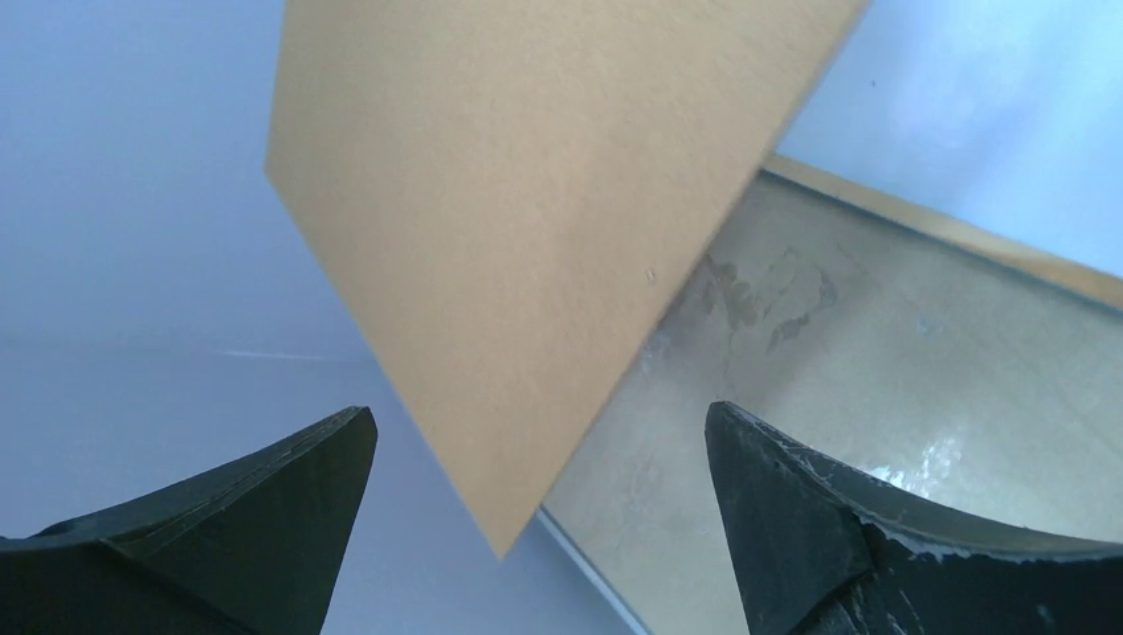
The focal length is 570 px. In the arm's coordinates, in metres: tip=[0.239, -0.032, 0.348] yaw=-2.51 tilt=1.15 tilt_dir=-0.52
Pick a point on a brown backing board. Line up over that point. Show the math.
Brown backing board: at (521, 142)
Where the gripper would land: (881, 413)
Offset right in the image ≈ -0.076 m
Offset up in the image ≈ 0.125 m
Image right, in the arm's axes = (cos(yaw), sin(yaw)) = (cos(-2.51), sin(-2.51)) = (-0.807, -0.590)
Image up, in the arm's axes = (-sin(yaw), cos(yaw)) = (0.590, -0.807)
Move = offset right × image right + offset up × image up = -0.076 × (-0.807, -0.590) + 0.125 × (0.590, -0.807) = (0.135, -0.056) m
New position = tip + move = (0.239, -0.032) + (0.135, -0.056) = (0.374, -0.088) m
Length of the move = √(0.135² + (-0.056)²) = 0.146 m
Already lined up (within 0.02 m)? 0.146 ≥ 0.02, so no
